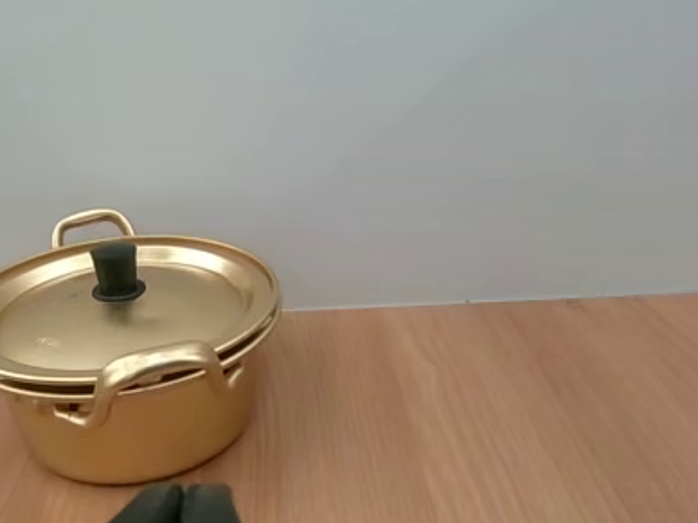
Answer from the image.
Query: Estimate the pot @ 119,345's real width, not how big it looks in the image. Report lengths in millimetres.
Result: 158 millimetres
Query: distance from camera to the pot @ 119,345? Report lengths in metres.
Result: 0.318 metres
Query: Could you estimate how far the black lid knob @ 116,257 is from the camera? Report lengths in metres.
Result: 0.353 metres
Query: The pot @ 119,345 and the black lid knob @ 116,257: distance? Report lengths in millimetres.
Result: 56 millimetres
